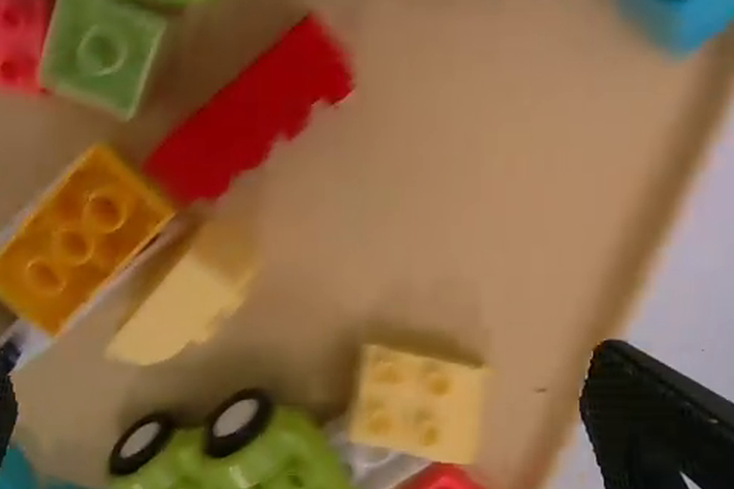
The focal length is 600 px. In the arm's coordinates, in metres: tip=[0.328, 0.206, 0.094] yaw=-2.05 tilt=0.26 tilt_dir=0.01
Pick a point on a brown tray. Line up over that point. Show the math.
Brown tray: at (480, 207)
Where the gripper would land: (342, 183)
Error right in the picture ≈ 0.048 m
Error up in the picture ≈ -0.008 m
Picture right, in the arm's axes = (cos(yaw), sin(yaw)) = (cos(-2.05), sin(-2.05)) = (-0.461, -0.887)
Picture up, in the arm's axes = (-sin(yaw), cos(yaw)) = (0.887, -0.461)
Move = error right * picture right + error up * picture up = 0.048 * (-0.461, -0.887) + (-0.008) * (0.887, -0.461) = (-0.029, -0.039) m
New position = tip + move = (0.328, 0.206) + (-0.029, -0.039) = (0.299, 0.167) m
Length of the move = sqrt((-0.029)^2 + (-0.039)^2) = 0.049 m
Already lined up (within 0.02 m)? 0.049 >= 0.02, so no
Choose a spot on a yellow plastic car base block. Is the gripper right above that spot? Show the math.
Yellow plastic car base block: at (103, 212)
Where the gripper would land: (342, 183)
Error right in the picture ≈ -0.074 m
Error up in the picture ≈ -0.003 m
Picture right, in the arm's axes = (cos(yaw), sin(yaw)) = (cos(-2.05), sin(-2.05)) = (-0.461, -0.887)
Picture up, in the arm's axes = (-sin(yaw), cos(yaw)) = (0.887, -0.461)
Move = error right * picture right + error up * picture up = -0.074 * (-0.461, -0.887) + (-0.003) * (0.887, -0.461) = (0.031, 0.067) m
New position = tip + move = (0.328, 0.206) + (0.031, 0.067) = (0.359, 0.273) m
Length of the move = sqrt(0.031^2 + 0.067^2) = 0.074 m
Lined up (within 0.02 m)? 0.074 >= 0.02, so no
